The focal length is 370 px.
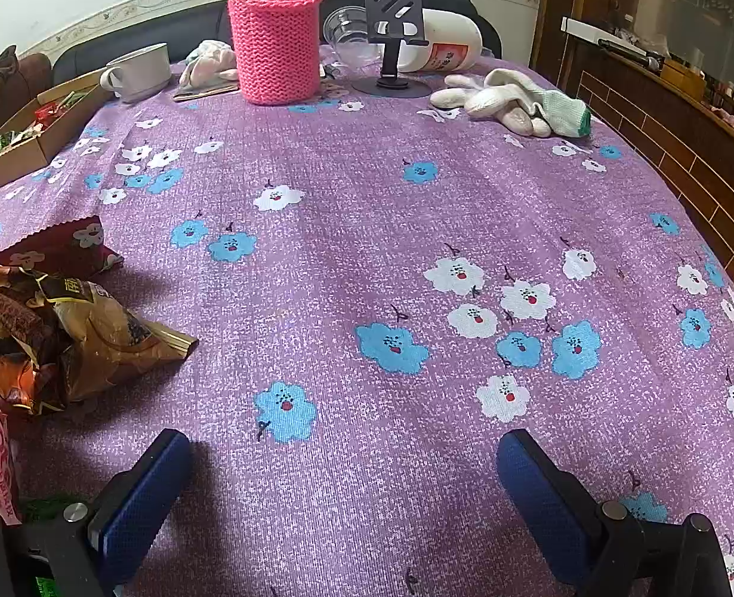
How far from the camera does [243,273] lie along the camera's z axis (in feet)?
0.509

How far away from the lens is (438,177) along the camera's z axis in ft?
0.692

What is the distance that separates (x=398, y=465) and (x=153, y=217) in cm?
18.3

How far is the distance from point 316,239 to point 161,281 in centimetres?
7.6

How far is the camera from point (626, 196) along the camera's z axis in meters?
0.200

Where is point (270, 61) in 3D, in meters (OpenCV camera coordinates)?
(-0.077, -0.204, 0.258)

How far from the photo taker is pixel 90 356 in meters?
0.094

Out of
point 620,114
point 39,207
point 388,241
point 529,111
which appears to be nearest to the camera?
point 388,241

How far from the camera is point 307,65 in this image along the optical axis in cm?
27.5

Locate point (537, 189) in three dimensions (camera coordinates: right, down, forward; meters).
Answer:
(0.104, -0.067, 0.201)

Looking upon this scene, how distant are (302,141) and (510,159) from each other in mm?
142

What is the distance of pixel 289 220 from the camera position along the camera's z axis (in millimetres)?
179

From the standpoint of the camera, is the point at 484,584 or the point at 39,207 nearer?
the point at 484,584

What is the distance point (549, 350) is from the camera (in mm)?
135

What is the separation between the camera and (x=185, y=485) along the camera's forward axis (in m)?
0.093

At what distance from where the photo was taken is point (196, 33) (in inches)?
38.58

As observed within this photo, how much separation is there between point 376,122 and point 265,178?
0.111 meters

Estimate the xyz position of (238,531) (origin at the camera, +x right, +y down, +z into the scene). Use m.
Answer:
(-0.037, 0.068, 0.088)

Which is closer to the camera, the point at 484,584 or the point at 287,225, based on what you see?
the point at 484,584

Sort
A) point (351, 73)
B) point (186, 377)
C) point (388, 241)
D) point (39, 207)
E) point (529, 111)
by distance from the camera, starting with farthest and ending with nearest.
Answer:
point (351, 73) → point (529, 111) → point (39, 207) → point (388, 241) → point (186, 377)

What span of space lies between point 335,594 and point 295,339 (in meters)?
0.089

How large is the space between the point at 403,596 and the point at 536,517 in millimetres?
42

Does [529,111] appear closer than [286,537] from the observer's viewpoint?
No
